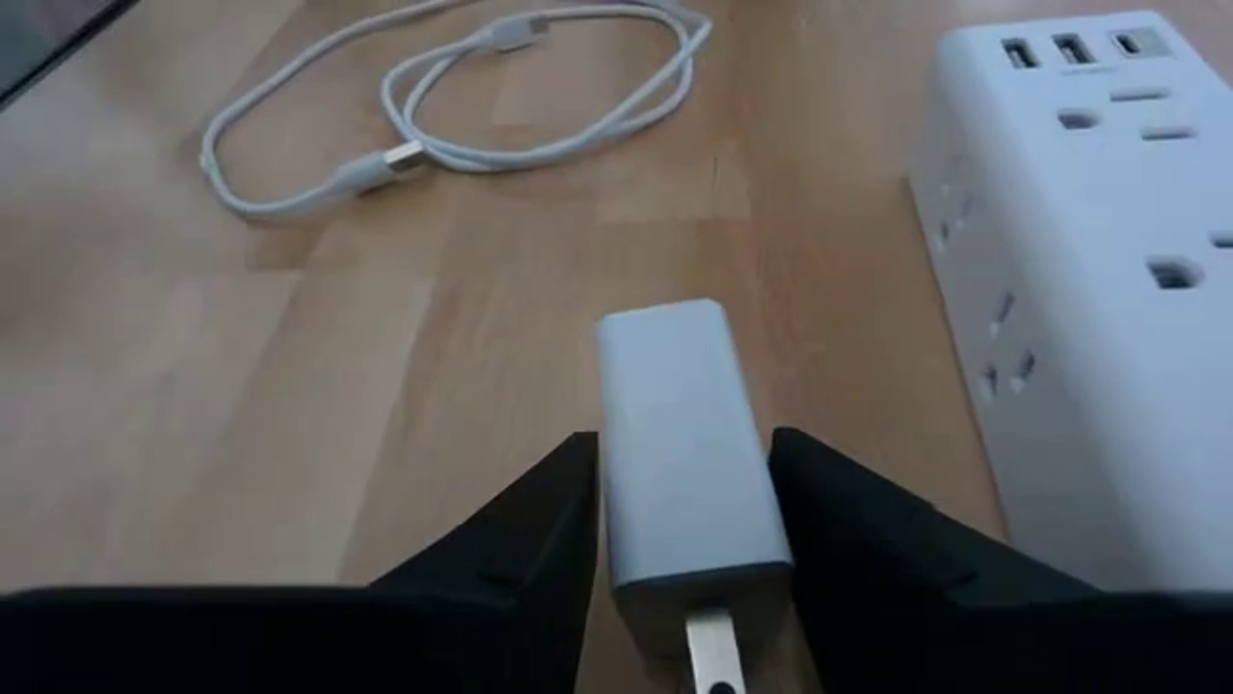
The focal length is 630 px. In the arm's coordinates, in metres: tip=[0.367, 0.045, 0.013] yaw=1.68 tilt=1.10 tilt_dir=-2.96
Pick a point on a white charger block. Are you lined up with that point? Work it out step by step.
White charger block: at (673, 453)
Going straight down, the gripper lands at: (685, 457)
Offset right in the picture ≈ -0.001 m
Offset up in the picture ≈ -0.011 m
Picture right, in the arm's axes = (cos(yaw), sin(yaw)) = (cos(1.68), sin(1.68)) = (-0.109, 0.994)
Picture up, in the arm's axes = (-sin(yaw), cos(yaw)) = (-0.994, -0.109)
Move = offset right × picture right + offset up × picture up = -0.001 × (-0.109, 0.994) + (-0.011) × (-0.994, -0.109) = (0.011, 0.000) m
Goal = tip + move = (0.367, 0.045) + (0.011, 0.000) = (0.378, 0.045) m
Distance to move = √(0.011² + 0.000²) = 0.011 m
Lined up (within 0.02 m)? 0.011 < 0.02, so yes
